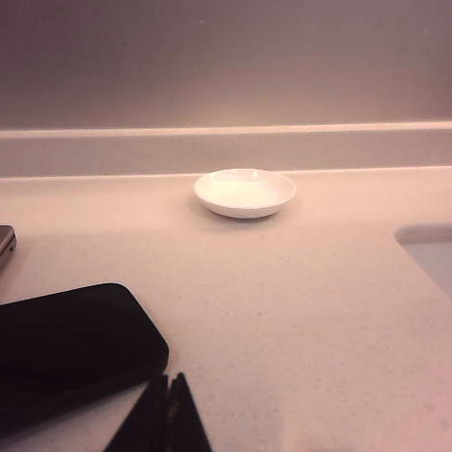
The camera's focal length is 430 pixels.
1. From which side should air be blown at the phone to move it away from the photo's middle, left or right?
Right
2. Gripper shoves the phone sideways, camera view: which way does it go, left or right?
Left
